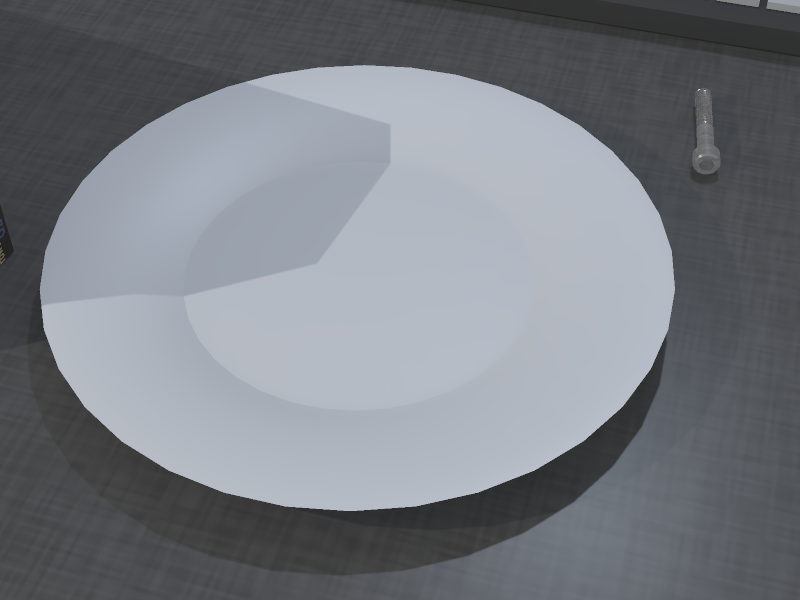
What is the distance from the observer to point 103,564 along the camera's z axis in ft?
1.119

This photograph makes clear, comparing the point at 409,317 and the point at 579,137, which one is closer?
the point at 409,317

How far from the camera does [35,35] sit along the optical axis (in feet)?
1.668

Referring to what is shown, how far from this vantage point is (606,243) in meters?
0.409

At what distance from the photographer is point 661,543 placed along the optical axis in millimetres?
346

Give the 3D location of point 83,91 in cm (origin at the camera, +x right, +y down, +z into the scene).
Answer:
(-11.8, -7.8, 48.3)

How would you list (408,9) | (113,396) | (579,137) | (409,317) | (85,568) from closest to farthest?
(85,568), (113,396), (409,317), (579,137), (408,9)

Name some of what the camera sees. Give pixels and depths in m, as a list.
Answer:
- bolt (705, 135): 0.453 m

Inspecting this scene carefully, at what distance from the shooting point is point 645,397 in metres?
0.381

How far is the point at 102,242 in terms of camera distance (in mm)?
409

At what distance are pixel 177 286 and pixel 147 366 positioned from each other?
0.039 metres

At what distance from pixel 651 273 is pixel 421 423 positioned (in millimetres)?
89

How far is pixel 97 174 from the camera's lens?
428 mm

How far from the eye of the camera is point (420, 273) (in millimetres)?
411

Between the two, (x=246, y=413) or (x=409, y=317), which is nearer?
(x=246, y=413)

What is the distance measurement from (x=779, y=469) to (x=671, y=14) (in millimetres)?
208

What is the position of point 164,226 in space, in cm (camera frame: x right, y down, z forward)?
(-7.6, -2.4, 41.9)

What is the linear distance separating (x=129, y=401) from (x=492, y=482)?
10.4 cm
